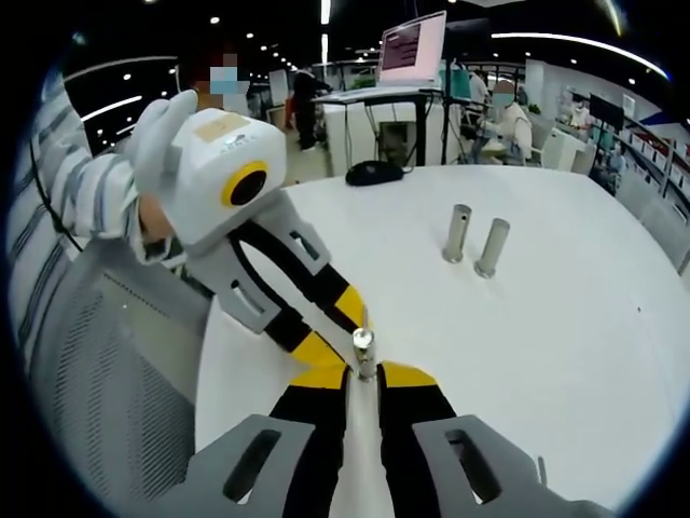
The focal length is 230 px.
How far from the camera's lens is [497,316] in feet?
0.614

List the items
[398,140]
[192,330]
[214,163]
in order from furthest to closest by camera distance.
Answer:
[398,140]
[192,330]
[214,163]

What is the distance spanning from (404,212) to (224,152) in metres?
0.283

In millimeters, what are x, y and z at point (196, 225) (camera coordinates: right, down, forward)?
(-75, -18, 88)

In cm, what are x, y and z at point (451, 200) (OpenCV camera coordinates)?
(15.6, -10.4, 34.4)

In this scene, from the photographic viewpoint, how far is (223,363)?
175mm

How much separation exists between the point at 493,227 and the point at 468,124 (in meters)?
2.503

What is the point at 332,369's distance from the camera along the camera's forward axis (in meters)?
0.101

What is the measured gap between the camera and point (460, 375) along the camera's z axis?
0.505 ft

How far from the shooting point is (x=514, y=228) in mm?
283

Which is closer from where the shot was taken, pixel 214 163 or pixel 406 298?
pixel 214 163

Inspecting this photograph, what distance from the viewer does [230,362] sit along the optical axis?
176 mm

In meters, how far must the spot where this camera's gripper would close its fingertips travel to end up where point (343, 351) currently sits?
0.060

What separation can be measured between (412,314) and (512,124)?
2.117 m

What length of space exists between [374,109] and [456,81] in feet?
2.275

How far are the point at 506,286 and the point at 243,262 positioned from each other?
0.248m

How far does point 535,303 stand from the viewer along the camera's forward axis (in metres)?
0.188

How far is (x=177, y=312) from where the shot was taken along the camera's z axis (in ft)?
0.616

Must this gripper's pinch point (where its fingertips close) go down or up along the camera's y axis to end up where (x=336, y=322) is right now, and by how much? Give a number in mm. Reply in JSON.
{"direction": "up", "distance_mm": 21}

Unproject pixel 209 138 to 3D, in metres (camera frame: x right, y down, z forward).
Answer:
(-0.062, -0.052, 0.071)

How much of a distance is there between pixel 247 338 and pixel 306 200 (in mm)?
260

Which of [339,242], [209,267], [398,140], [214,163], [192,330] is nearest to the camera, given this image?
[214,163]

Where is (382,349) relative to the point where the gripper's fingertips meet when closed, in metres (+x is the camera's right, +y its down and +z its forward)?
(0.017, 0.010, 0.055)

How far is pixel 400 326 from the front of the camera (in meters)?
0.194

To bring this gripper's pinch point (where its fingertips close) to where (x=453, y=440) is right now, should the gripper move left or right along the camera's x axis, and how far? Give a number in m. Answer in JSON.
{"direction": "right", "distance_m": 0.025}

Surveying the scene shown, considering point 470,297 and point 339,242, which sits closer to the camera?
point 470,297

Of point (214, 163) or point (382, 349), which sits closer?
point (214, 163)
